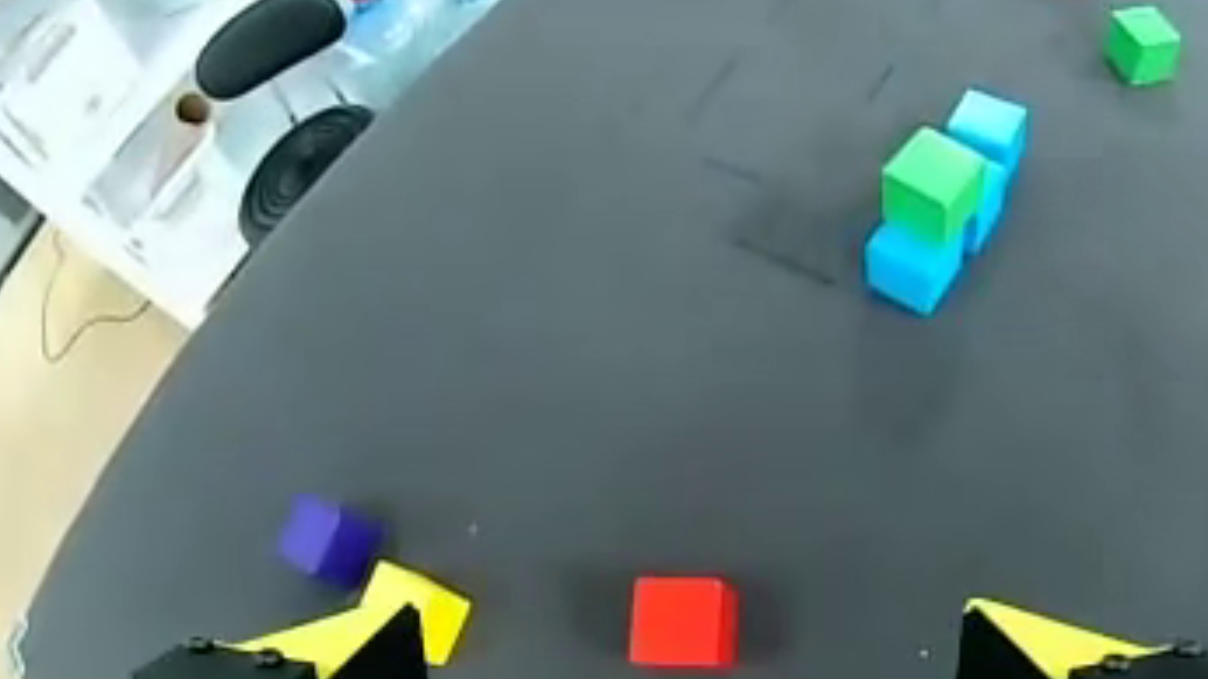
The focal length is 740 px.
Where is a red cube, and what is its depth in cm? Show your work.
Position in the image: (681, 614)
Endpoints: (632, 623), (737, 623)
Apparent size = 737 - 632 = 105 px
Physical size ~ 3.5 cm
Depth = focal length * physical size / apparent size = 740 * 3.5 / 105 = 24.7 cm
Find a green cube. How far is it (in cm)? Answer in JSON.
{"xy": [929, 183], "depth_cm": 25.6}
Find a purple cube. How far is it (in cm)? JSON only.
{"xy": [330, 544], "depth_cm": 27.6}
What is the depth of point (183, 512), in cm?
33.9
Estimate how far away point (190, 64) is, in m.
1.12
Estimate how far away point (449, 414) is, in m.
0.33
